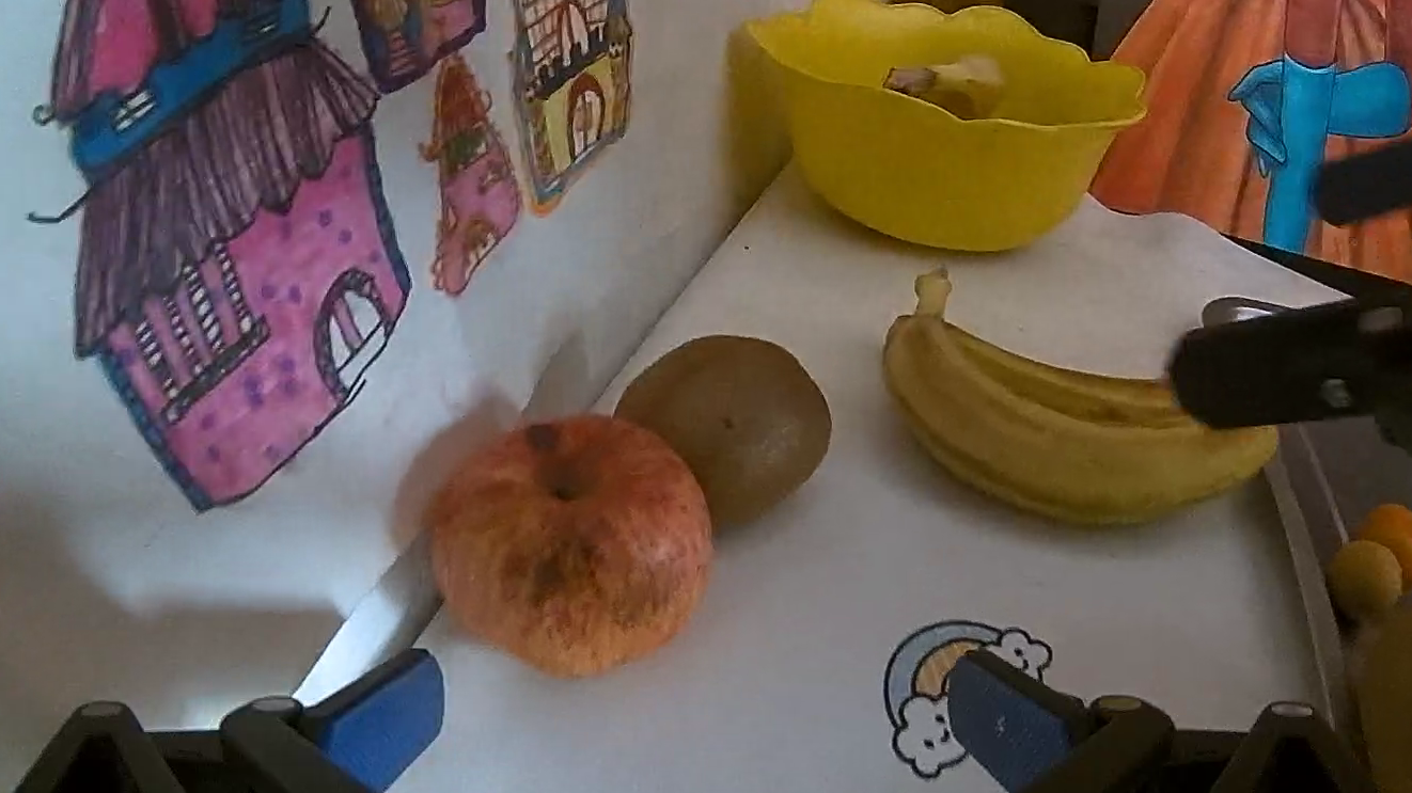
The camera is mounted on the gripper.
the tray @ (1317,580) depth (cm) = 20
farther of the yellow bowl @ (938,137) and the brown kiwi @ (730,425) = yellow bowl
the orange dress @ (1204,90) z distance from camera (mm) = 602
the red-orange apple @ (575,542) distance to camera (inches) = 7
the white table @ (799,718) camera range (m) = 0.19
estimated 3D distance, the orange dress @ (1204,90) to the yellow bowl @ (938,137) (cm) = 54
